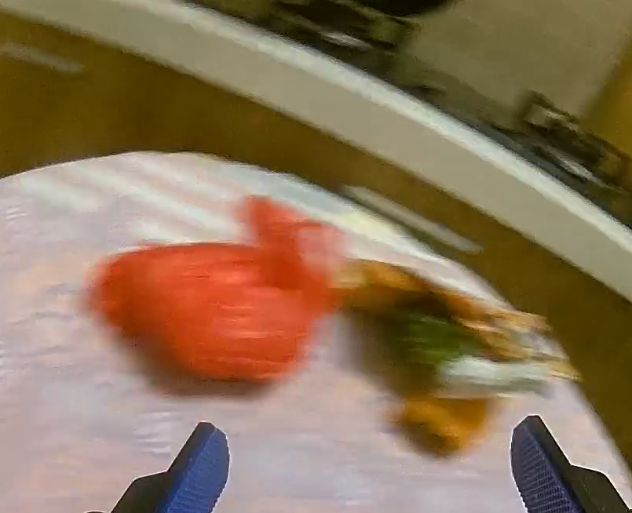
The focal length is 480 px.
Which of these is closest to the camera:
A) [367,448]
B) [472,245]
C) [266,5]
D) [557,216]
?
[367,448]

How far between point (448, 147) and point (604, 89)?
2.227 ft

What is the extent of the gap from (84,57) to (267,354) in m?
0.430

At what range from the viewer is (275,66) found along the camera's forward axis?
42.6cm

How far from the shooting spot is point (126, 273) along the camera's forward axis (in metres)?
0.234

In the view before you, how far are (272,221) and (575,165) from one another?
0.539 meters

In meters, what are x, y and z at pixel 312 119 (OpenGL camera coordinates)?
(-0.005, 0.129, -0.444)

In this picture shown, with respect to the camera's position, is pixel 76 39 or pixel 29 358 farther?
pixel 76 39

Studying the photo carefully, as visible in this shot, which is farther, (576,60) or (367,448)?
(576,60)

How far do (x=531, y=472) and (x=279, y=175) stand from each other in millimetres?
384

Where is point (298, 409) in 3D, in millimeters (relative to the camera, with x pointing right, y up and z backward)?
(-10, -83, -253)

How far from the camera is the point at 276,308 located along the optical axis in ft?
0.774

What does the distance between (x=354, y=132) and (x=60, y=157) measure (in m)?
0.365

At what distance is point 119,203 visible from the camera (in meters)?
0.324

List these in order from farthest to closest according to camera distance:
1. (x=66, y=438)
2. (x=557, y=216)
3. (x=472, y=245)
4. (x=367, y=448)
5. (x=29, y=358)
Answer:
(x=472, y=245), (x=557, y=216), (x=367, y=448), (x=29, y=358), (x=66, y=438)

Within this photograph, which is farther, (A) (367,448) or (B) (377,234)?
(B) (377,234)

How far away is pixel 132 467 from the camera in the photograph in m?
0.190

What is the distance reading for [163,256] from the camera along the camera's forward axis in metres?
0.232

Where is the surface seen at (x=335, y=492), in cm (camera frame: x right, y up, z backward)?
(0.8, -11.7, -22.0)

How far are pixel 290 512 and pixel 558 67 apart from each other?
973 mm

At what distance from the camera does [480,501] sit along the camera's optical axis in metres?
0.245

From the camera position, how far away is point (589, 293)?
47.4 centimetres

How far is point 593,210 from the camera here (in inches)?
18.80
